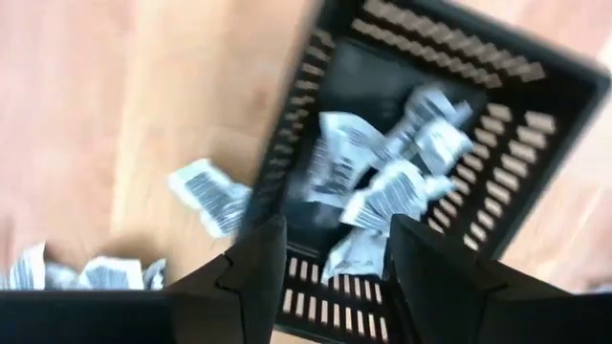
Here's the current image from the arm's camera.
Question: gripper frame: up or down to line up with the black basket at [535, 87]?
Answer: up

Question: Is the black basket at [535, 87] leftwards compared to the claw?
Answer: no

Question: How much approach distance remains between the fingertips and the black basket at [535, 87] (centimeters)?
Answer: about 4.5 centimeters

